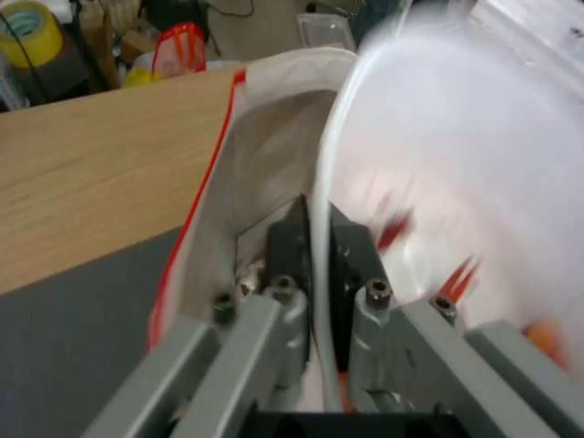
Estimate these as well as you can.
Tell me the distance from the viewpoint to the spot at (87, 136).
Options: 127 mm | 492 mm | 313 mm | 199 mm
492 mm
In this picture, how far from the camera is the spot at (3, 395)?
Options: 330 mm | 618 mm | 177 mm | 95 mm
330 mm
How far is the spot at (236, 41) from where the picture was taken?
Options: 1717 mm | 572 mm | 2976 mm | 991 mm
1717 mm
How far away from the viewer does the spot at (145, 174) sit?
Options: 224 mm | 105 mm | 479 mm
479 mm
